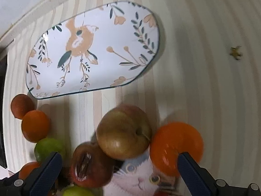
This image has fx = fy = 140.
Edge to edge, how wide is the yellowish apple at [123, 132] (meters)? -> Approx. 0.064m.
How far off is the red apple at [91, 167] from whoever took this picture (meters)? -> Approx. 0.155m.
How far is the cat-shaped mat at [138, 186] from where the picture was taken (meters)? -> Approx. 0.191m.
